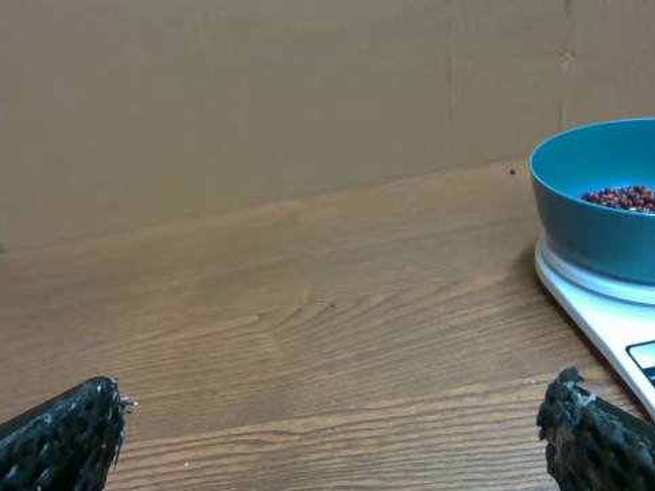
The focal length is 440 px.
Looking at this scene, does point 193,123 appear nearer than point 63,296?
No

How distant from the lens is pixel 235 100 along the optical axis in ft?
1.819

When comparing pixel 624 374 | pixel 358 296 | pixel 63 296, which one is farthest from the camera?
pixel 63 296

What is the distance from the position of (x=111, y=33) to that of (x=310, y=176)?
287 millimetres

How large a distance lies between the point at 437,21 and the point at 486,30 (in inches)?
2.42

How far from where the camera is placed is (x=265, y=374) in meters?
0.337

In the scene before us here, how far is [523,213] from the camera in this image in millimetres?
467

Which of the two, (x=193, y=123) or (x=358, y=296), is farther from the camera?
(x=193, y=123)

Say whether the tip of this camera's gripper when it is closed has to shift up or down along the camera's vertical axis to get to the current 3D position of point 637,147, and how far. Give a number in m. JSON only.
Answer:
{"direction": "up", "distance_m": 0.116}

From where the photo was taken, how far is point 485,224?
1.517 ft

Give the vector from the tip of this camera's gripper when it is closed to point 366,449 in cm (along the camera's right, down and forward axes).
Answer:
(2.2, 8.9, 17.1)

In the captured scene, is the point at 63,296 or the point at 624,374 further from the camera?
the point at 63,296

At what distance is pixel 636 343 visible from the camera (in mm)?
268

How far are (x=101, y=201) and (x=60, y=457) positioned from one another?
60.3cm

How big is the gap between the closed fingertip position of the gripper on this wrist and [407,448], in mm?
193

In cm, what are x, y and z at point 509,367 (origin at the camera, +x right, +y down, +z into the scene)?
(12.4, 8.3, 29.7)

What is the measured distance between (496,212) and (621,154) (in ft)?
0.448

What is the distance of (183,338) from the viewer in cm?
39.3

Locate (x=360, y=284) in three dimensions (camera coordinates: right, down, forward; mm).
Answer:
(31, 36, 413)

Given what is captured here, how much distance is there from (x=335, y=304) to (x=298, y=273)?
0.235ft

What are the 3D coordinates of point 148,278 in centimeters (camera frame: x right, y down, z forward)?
(-20.0, 3.7, 49.9)

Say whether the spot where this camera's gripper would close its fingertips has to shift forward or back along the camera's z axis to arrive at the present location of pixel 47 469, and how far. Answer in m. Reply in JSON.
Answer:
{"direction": "back", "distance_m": 0.019}

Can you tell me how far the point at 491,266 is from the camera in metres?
0.397

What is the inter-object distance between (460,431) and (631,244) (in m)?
0.153

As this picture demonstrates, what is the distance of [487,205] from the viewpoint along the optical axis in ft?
1.630

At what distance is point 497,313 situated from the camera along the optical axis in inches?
13.59

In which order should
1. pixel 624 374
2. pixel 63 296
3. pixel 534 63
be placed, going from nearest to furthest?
1. pixel 624 374
2. pixel 63 296
3. pixel 534 63
